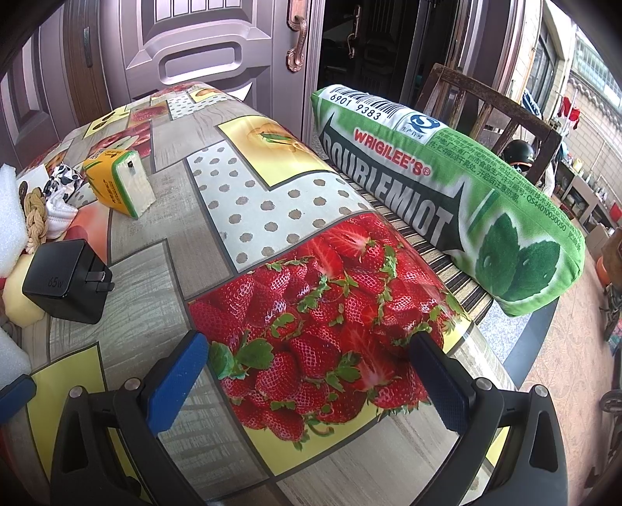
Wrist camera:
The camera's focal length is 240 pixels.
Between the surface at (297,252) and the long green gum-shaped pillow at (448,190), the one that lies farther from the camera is the long green gum-shaped pillow at (448,190).
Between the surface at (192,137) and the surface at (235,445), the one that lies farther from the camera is the surface at (192,137).
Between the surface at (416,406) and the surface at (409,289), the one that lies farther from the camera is the surface at (409,289).
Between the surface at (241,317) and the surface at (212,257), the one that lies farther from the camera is the surface at (212,257).
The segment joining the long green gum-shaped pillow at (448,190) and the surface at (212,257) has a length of 13.9 in.
